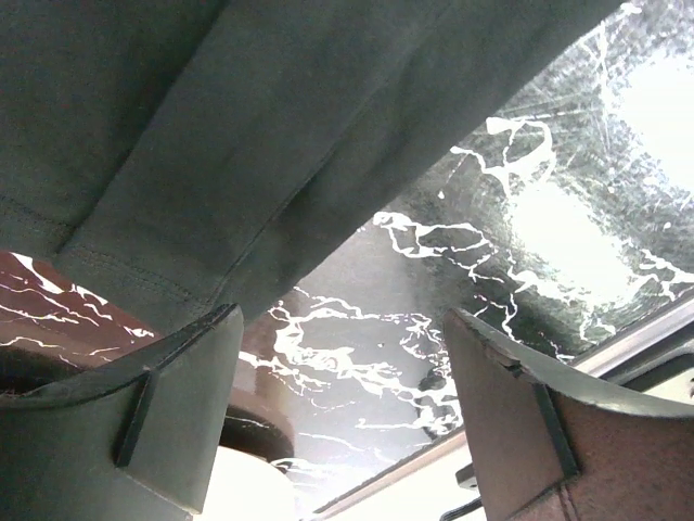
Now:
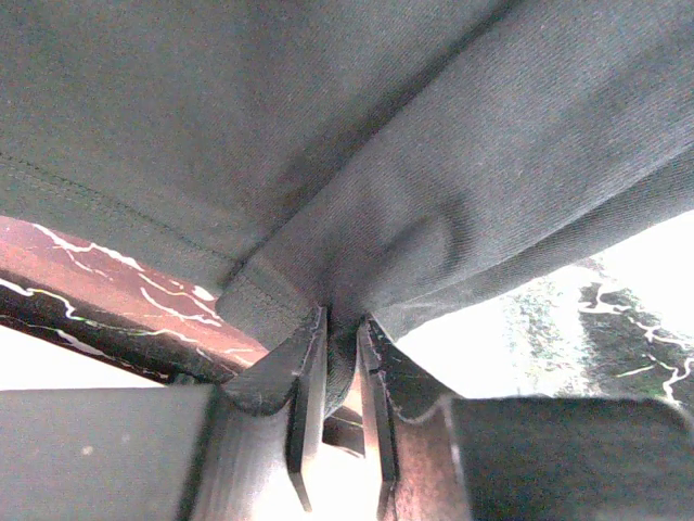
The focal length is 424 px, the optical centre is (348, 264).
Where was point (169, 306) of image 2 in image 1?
[18, 307]
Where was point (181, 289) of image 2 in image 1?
[26, 284]
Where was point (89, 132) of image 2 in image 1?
out of view
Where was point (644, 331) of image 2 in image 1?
[467, 271]
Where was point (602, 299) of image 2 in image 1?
[421, 242]
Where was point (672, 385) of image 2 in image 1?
[510, 325]
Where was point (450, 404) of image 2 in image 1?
on the gripper
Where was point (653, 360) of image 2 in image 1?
[485, 301]
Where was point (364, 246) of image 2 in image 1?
[183, 202]
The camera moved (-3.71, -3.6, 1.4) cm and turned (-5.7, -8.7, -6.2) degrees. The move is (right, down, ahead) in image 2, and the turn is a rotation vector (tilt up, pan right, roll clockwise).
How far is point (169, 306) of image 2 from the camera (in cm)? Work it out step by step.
Same point in image 1: (18, 307)
Lens distortion: small
With the camera's turn undone = (18, 307) rotated by (5.7, 8.7, 6.2) degrees = (111, 233)
Disparity in y = 233 - 306 = -73 px
Pixels from centre = 233 - 264 = -31 px
Depth = (focal length × move down - pixels from centre × move ahead) / disparity = (424 × (-3.6) - (-31) × 1.4) / (-73) = (-1526.4 - (-43.4)) / (-73) = -1483 / (-73) = 20.3 cm
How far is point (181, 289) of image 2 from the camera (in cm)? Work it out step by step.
Same point in image 1: (26, 284)
Lens distortion: small
With the camera's turn undone = (26, 284) rotated by (5.7, 8.7, 6.2) degrees = (118, 213)
Disparity in y = 213 - 289 = -76 px
Pixels from centre = 213 - 264 = -51 px
Depth = (focal length × move down - pixels from centre × move ahead) / disparity = (424 × (-3.6) - (-51) × 1.4) / (-76) = (-1526.4 - (-71.4)) / (-76) = -1455 / (-76) = 19.1 cm
